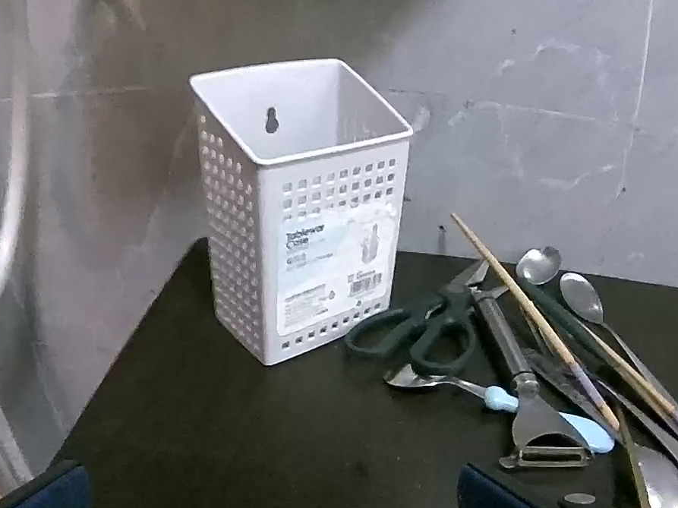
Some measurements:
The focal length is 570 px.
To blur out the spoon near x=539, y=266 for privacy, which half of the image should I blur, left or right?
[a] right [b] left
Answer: a
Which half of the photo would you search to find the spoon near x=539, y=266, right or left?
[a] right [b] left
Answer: a
